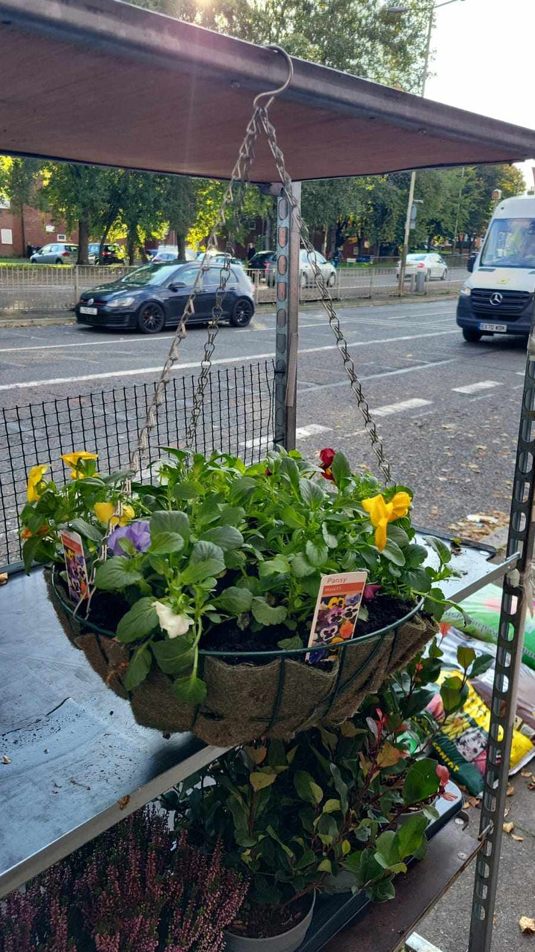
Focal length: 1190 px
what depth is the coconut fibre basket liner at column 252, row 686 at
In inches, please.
Around 39.0 inches
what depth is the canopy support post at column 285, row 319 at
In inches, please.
Around 75.3 inches
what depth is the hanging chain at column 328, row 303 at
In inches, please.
Around 51.5 inches
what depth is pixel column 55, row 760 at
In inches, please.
Around 43.7 inches
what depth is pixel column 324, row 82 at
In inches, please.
Around 44.3 inches
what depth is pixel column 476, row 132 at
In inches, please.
Around 51.0 inches
